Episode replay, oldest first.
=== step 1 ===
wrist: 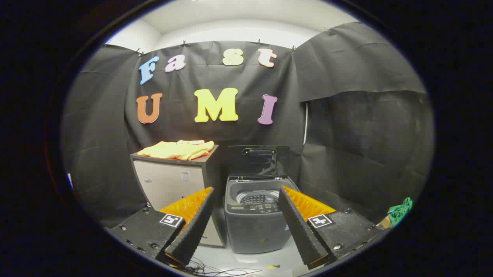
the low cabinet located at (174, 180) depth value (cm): 42
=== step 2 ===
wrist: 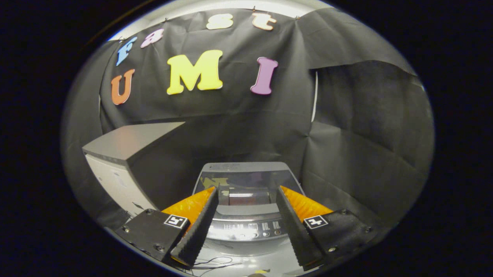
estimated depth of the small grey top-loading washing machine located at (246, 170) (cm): 49
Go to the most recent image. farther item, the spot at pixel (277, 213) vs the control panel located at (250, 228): spot at pixel (277, 213)
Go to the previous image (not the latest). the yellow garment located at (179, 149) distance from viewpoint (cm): 49
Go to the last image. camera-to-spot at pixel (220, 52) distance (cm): 58
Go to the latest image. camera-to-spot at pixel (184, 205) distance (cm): 9
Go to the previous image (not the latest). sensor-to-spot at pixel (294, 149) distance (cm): 107
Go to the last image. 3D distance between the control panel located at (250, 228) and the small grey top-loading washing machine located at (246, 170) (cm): 27
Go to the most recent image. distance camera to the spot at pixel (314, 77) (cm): 65
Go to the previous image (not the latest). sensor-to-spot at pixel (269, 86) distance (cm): 101
